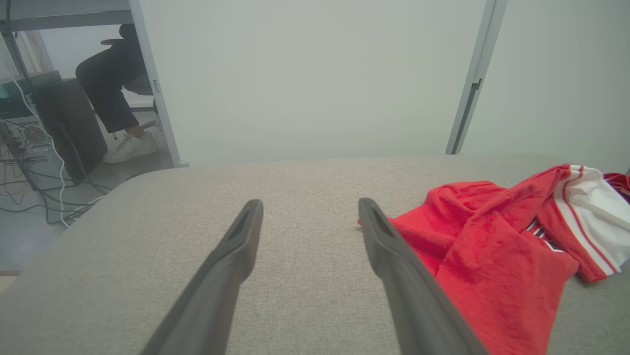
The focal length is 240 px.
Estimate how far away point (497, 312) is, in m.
0.218
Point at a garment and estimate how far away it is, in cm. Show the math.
Location: (114, 67)
Edges: (105, 50), (127, 128)
Span in the image = sqrt((127 - 105)^2 + (128 - 50)^2) = 81 px
Real span ≈ 41.7 cm
Depth = focal length * real span / span in the image = 240 * 41.7 / 81 = 123.6 cm
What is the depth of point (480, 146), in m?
0.925
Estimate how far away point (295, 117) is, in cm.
80.5
